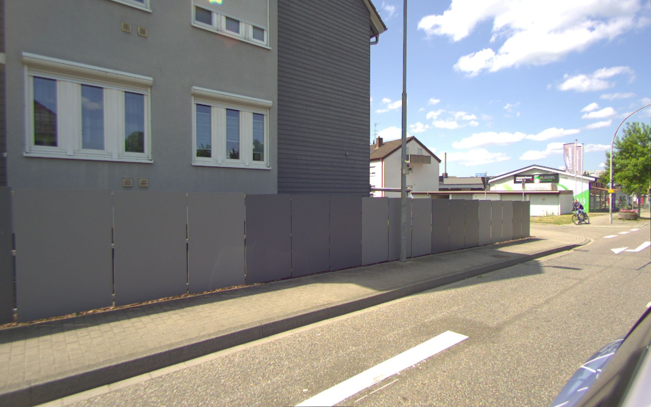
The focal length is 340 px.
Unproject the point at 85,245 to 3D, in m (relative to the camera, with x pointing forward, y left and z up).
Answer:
(3.99, 2.79, -0.52)

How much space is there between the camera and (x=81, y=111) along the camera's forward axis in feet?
18.9

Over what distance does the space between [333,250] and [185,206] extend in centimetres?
295

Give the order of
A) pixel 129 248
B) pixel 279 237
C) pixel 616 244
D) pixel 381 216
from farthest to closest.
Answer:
pixel 616 244 > pixel 381 216 > pixel 279 237 > pixel 129 248

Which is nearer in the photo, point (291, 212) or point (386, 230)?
point (291, 212)

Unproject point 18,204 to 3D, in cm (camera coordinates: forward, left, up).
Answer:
(361, 325, -5)

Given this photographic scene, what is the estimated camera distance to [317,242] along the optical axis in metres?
6.32

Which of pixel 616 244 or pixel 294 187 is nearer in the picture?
pixel 294 187

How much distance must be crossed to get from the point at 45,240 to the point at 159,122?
311 cm

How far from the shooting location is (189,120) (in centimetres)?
656

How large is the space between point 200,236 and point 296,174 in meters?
5.04

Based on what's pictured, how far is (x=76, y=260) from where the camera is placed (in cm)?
393

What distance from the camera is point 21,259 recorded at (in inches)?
143

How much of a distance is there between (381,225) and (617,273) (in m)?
5.07

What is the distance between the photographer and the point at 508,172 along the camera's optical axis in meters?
49.0

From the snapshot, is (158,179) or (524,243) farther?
(524,243)

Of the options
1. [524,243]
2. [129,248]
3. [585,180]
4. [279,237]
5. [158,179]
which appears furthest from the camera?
[585,180]

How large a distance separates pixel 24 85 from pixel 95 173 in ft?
5.01

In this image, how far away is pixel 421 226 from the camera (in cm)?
849

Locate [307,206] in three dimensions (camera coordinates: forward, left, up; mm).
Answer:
(6139, 254, -110)

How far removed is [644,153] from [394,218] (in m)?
34.4

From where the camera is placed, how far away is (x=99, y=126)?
594 cm

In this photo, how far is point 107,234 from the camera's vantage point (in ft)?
13.6
